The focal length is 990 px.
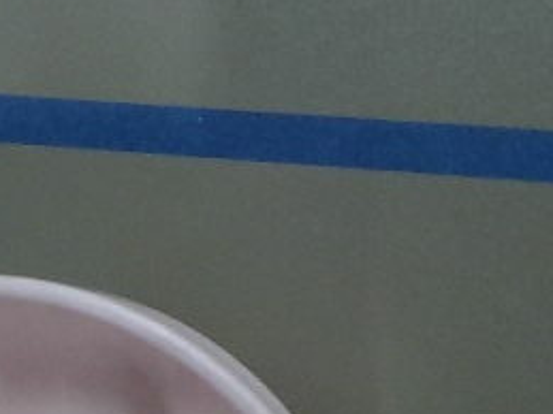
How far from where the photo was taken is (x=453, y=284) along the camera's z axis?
19.5cm

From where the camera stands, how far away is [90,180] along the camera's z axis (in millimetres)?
208

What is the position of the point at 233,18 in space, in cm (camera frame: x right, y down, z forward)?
(-0.9, -3.9, 20.0)

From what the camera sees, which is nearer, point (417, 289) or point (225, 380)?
point (225, 380)

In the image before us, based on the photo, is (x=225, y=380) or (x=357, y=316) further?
(x=357, y=316)

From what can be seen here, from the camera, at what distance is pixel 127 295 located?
0.208 m

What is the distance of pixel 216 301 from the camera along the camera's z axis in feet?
0.669

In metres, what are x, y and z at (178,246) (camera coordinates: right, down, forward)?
(-0.020, 0.008, 0.205)

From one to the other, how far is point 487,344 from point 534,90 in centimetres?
5.1

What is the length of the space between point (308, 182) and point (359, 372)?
40 millimetres

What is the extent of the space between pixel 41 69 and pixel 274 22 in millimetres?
51

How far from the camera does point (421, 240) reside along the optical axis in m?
0.195

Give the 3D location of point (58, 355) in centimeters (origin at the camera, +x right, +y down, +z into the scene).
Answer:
(-4.2, 2.9, 19.3)

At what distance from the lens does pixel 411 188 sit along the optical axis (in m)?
0.195

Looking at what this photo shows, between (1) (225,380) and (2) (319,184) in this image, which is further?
(2) (319,184)

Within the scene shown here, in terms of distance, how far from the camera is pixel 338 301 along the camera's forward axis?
7.84 inches

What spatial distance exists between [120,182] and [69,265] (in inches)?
0.83

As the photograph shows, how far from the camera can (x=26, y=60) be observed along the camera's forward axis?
20.9cm

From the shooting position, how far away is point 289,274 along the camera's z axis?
201 mm
